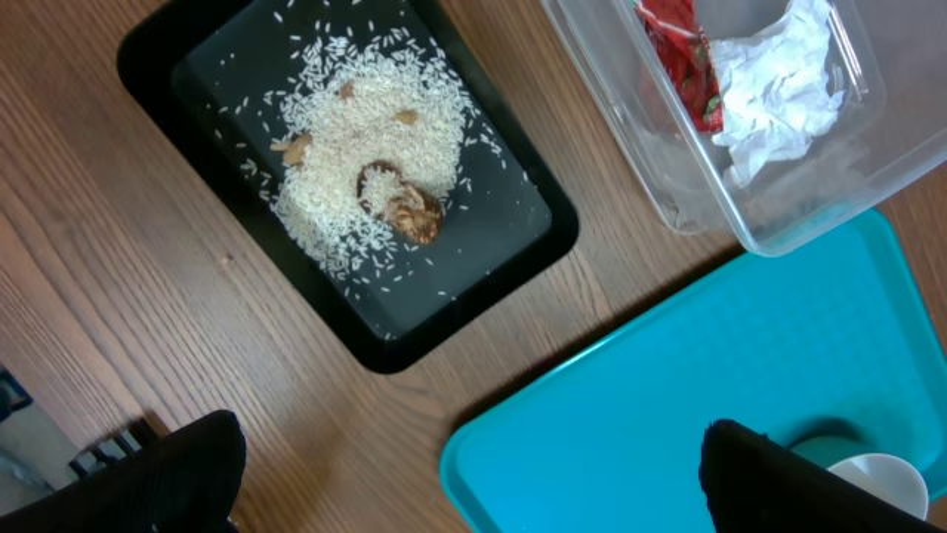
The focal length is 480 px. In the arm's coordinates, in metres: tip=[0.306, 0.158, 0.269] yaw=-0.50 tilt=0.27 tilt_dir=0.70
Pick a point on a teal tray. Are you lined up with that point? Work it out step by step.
Teal tray: at (790, 345)
Where the gripper would land: (438, 239)
Error right in the image ≈ 0.297 m
Error up in the image ≈ -0.092 m
Image right, in the arm's axes = (cos(yaw), sin(yaw)) = (cos(-0.50), sin(-0.50)) = (0.878, -0.479)
Image up, in the arm's axes = (-sin(yaw), cos(yaw)) = (0.479, 0.878)
Move = error right · image right + error up · image up = 0.297 · (0.878, -0.479) + (-0.092) · (0.479, 0.878) = (0.217, -0.223) m
New position = tip + move = (0.306, 0.158) + (0.217, -0.223) = (0.523, -0.065) m
Length of the move = √(0.217² + (-0.223)²) = 0.311 m
Lined up (within 0.02 m)? 0.311 ≥ 0.02, so no
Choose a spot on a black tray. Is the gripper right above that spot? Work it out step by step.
Black tray: at (508, 237)
Where the gripper would land: (438, 239)
Error right in the image ≈ 0.053 m
Error up in the image ≈ 0.001 m
Image right, in the arm's axes = (cos(yaw), sin(yaw)) = (cos(-0.50), sin(-0.50)) = (0.878, -0.479)
Image up, in the arm's axes = (-sin(yaw), cos(yaw)) = (0.479, 0.878)
Move = error right · image right + error up · image up = 0.053 · (0.878, -0.479) + 0.001 · (0.479, 0.878) = (0.047, -0.025) m
New position = tip + move = (0.306, 0.158) + (0.047, -0.025) = (0.353, 0.133) m
Length of the move = √(0.047² + (-0.025)²) = 0.053 m
Lined up (within 0.02 m)? 0.053 ≥ 0.02, so no
